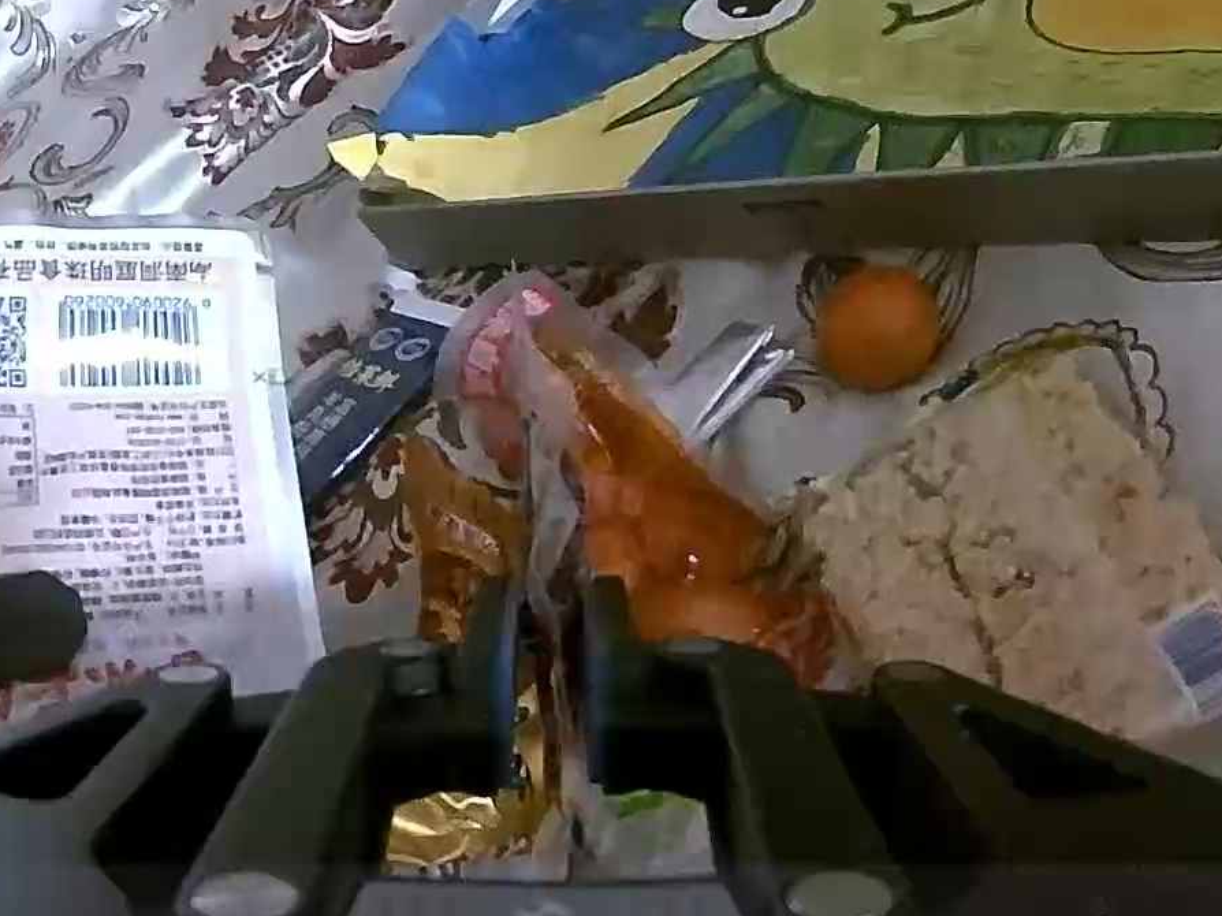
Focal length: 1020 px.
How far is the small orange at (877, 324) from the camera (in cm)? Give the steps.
Physical size ~ 3.4 cm
Edge pixels: (872, 392), (883, 265)
Size in pixels = sqrt((883 - 872)**2 + (392 - 265)**2) = 127 px
Distance from the camera = focal length * physical size / size in pixels = 1020 * 3.4 / 127 = 27.3 cm
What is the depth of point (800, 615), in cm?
22.0
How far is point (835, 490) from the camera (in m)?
0.221
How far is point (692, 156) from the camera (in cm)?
35.1
